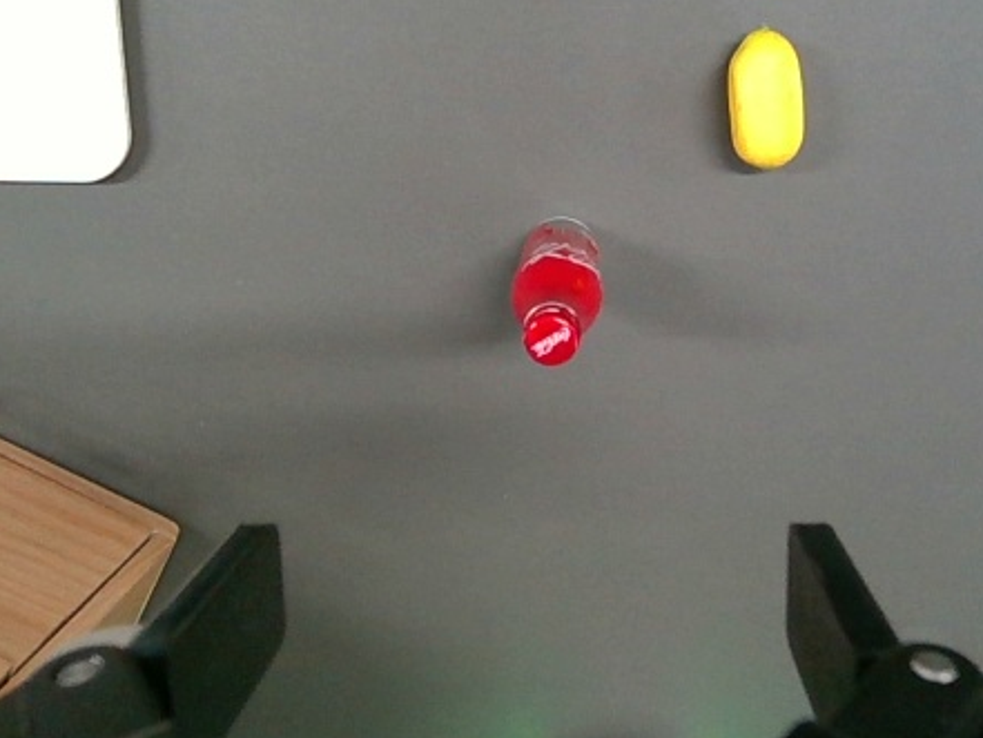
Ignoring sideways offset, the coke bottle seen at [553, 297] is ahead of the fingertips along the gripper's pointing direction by 12.0 inches.
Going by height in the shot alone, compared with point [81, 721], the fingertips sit higher.
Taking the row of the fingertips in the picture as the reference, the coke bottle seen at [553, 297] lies above it.
